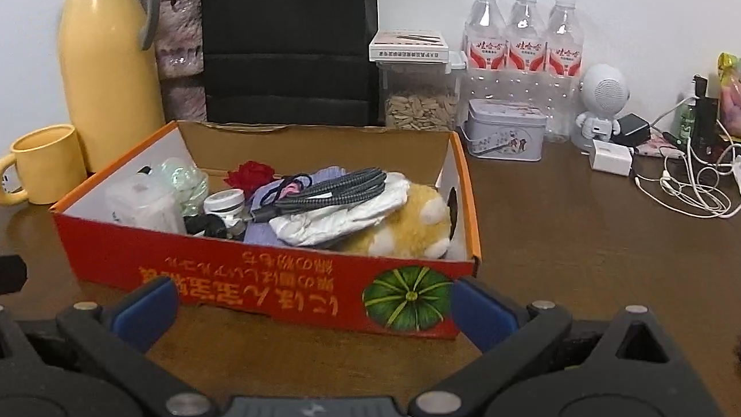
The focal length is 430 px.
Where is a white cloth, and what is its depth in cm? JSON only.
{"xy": [315, 227], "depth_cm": 30.0}
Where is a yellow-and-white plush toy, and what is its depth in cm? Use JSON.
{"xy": [417, 230], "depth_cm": 31.2}
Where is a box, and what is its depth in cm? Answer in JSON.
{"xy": [308, 287], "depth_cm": 27.0}
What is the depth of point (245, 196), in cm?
40.6
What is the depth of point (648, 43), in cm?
51.8
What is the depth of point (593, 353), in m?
0.064
